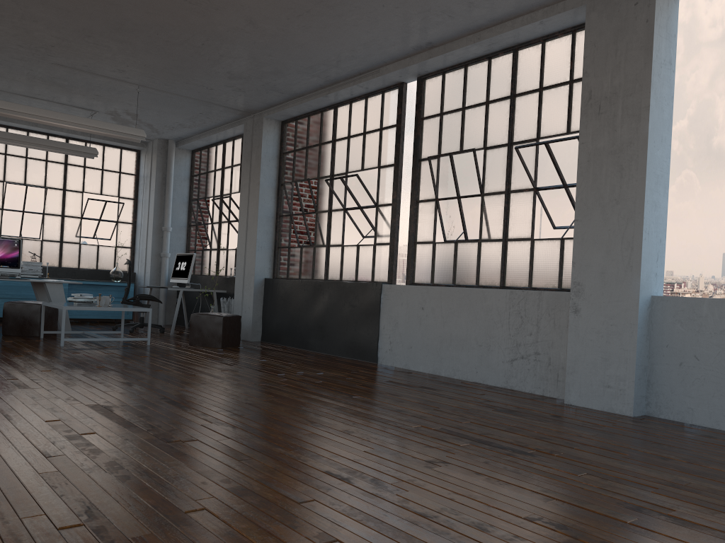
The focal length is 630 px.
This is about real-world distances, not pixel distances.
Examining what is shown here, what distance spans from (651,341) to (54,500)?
13.2 feet

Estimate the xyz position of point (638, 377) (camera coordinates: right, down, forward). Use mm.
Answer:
(2003, 647, 4558)

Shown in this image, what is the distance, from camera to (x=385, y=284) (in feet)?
22.8

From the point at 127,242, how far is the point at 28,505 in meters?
10.0

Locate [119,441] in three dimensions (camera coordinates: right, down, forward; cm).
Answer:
(-119, 74, 306)

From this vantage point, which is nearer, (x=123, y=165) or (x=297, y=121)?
(x=297, y=121)

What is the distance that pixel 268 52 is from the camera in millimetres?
6631

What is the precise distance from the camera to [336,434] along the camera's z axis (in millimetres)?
3466

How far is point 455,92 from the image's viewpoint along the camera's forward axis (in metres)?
6.45

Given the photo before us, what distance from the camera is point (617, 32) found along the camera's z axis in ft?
15.6

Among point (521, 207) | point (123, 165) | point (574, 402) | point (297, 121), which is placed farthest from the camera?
point (123, 165)

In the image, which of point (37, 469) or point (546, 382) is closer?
point (37, 469)

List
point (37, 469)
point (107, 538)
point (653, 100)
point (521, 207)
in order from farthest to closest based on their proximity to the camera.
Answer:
1. point (521, 207)
2. point (653, 100)
3. point (37, 469)
4. point (107, 538)

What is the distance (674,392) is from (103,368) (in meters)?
4.58

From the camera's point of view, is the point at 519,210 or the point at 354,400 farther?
the point at 519,210

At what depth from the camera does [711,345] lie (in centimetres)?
431

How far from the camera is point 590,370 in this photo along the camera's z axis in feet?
15.7

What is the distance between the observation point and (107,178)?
11278 mm

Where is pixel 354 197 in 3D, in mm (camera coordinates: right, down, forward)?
(-97, -1093, 7498)

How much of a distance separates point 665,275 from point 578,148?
98.1 ft

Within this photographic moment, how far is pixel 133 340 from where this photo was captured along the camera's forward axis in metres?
7.41

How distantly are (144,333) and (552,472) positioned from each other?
292 inches

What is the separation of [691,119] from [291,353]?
30463 mm
